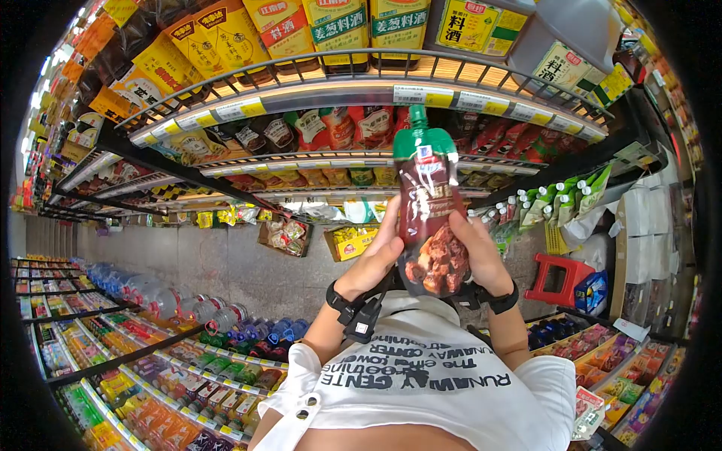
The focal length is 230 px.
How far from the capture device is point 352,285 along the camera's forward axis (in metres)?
0.278

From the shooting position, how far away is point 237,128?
394 millimetres

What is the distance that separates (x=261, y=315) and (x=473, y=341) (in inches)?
58.18

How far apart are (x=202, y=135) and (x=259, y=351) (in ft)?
3.598

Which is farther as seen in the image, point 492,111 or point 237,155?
point 237,155

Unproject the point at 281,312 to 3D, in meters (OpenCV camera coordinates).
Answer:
(-0.518, 0.602, 1.400)

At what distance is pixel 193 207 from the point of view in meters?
1.127

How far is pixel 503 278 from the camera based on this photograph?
0.760 feet

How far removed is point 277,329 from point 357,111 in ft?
4.186

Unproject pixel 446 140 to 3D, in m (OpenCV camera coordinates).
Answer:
(0.097, -0.091, 0.231)

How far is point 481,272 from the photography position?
9.19 inches

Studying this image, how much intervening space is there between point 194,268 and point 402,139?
181.0cm

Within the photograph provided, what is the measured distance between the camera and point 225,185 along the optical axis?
0.748m

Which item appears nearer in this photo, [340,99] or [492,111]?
[492,111]

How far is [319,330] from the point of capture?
332 millimetres

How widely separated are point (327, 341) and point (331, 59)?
39.7 cm

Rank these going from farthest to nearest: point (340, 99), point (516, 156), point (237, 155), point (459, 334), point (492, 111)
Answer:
point (237, 155) > point (516, 156) > point (340, 99) > point (459, 334) > point (492, 111)

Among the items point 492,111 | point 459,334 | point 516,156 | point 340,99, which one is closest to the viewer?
point 492,111

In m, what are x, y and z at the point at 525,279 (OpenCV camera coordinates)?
(1.134, 0.384, 1.233)

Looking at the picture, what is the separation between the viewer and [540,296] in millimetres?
1113

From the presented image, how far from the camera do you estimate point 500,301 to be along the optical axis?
0.253 meters

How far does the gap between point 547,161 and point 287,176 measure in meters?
0.808

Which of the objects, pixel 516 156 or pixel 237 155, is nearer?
pixel 516 156
